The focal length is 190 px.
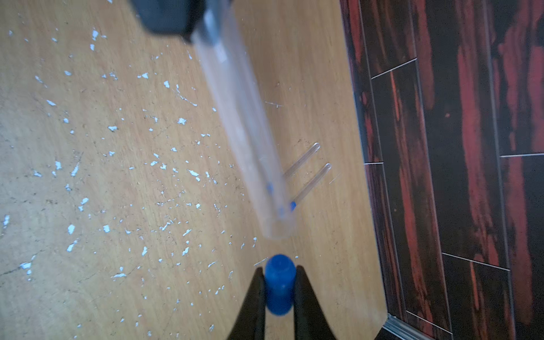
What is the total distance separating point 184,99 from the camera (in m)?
0.285

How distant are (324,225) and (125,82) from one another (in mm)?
444

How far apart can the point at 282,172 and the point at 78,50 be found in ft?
1.071

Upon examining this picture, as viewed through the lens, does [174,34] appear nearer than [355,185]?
Yes

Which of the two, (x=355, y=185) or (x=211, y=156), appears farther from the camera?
(x=355, y=185)

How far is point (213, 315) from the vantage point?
11.63 inches

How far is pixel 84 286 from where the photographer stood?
0.215 metres

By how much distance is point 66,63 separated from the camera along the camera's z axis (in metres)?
0.215

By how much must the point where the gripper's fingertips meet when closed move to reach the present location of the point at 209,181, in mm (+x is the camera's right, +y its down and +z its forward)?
(-105, -31, 207)

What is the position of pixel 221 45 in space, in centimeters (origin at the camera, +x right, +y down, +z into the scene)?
(-1.9, -4.0, 6.6)

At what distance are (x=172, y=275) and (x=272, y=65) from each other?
1.248 feet

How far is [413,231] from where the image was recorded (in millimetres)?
525

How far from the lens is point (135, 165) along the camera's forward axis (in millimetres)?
247

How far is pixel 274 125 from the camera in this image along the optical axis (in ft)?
1.253

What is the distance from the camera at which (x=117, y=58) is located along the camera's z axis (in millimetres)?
241

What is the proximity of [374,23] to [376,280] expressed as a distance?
68.7cm

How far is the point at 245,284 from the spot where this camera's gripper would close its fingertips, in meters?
0.277

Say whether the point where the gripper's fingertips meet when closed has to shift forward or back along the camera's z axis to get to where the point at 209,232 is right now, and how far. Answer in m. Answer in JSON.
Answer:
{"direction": "forward", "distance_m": 0.203}

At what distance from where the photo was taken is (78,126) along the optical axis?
0.714 ft

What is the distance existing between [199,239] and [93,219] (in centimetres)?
12.6

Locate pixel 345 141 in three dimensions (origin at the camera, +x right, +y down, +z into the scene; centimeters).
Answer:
(19.3, -6.9, 52.6)

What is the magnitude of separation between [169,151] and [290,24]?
0.363 metres

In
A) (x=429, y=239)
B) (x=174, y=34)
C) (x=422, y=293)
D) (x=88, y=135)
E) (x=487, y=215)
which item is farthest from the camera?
(x=422, y=293)

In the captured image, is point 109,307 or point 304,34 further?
point 304,34

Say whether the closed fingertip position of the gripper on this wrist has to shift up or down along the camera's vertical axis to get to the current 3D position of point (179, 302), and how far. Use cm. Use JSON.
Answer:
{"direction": "down", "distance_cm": 12.5}

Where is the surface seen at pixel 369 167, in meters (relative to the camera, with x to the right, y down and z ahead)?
(0.288, -0.004, 0.582)

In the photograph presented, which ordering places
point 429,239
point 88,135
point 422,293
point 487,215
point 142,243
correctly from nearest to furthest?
point 88,135, point 142,243, point 487,215, point 429,239, point 422,293
